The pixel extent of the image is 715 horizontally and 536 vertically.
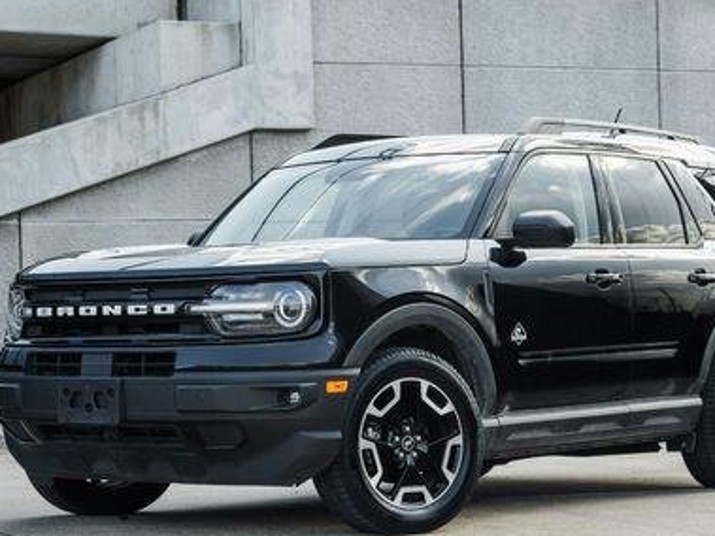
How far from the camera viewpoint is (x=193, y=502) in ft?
33.3

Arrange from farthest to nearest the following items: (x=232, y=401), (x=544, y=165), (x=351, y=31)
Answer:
1. (x=351, y=31)
2. (x=544, y=165)
3. (x=232, y=401)

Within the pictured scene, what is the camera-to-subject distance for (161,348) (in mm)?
8190

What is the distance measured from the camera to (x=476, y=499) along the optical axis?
10.1 meters

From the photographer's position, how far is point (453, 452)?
8444mm

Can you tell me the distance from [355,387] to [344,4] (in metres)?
10.1

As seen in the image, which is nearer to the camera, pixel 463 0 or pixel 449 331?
pixel 449 331

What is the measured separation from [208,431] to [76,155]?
864 cm

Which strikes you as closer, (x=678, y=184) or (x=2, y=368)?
(x=2, y=368)

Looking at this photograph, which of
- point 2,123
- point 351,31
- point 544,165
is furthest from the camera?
point 2,123

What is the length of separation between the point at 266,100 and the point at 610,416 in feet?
27.7

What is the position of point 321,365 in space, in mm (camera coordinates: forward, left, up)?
(8042, 147, -398)

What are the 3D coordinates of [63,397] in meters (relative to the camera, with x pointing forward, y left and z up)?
(8.43, 1.26, -0.55)

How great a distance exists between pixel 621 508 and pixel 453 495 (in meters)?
1.46

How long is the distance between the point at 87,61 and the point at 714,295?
33.9 ft

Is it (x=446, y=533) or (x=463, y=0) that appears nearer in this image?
(x=446, y=533)

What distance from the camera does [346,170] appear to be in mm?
9562

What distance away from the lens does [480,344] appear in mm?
8731

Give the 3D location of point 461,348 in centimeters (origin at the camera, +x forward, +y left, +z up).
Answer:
(869, -46, -35)

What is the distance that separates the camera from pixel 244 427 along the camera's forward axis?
7984 millimetres

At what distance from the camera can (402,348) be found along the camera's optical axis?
8.46 metres

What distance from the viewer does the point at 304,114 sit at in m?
17.5

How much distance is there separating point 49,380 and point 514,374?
2.08 metres
